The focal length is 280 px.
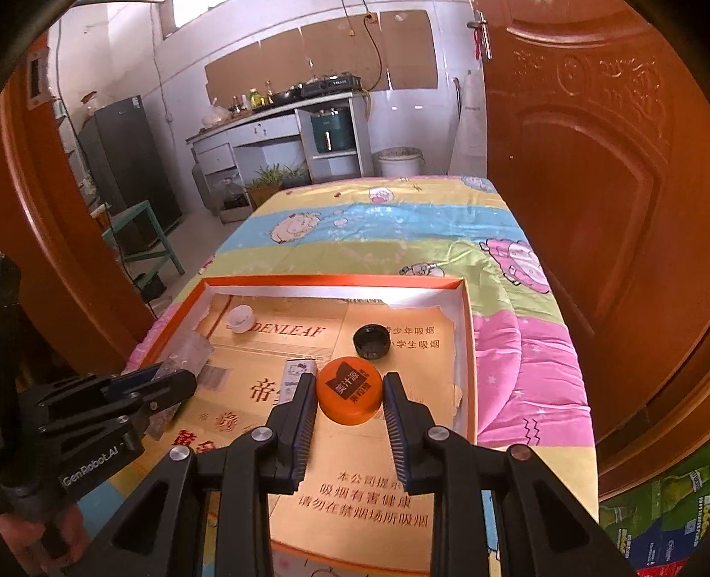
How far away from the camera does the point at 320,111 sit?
4.809 ft

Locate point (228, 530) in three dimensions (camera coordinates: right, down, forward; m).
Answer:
(-0.026, 0.049, 0.036)

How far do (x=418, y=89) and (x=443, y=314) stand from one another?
1.945 m

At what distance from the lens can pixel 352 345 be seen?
0.234 meters

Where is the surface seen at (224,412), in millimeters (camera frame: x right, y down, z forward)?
(-109, 102, 194)

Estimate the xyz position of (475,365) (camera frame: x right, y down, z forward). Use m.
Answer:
(0.080, 0.050, 0.165)

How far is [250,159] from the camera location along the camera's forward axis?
1.740 m

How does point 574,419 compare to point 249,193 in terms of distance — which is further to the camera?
point 249,193

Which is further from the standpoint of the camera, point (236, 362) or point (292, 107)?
point (292, 107)

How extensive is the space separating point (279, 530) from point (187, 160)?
290.5 cm

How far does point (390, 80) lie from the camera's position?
1513 millimetres

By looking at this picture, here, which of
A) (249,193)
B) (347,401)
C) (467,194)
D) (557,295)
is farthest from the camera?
(249,193)

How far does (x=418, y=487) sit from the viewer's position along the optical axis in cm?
5.9

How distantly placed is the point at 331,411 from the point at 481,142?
1.430 meters

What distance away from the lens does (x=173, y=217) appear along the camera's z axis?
2.303m

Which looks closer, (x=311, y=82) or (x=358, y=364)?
(x=358, y=364)

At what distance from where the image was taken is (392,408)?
0.090 m

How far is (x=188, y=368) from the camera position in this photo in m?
0.151

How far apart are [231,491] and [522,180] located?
853 millimetres

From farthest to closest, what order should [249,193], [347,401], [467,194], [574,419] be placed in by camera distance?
[249,193]
[467,194]
[574,419]
[347,401]

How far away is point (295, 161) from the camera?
178.4 centimetres

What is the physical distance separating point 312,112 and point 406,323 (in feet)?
5.557

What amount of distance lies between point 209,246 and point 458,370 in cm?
192.4
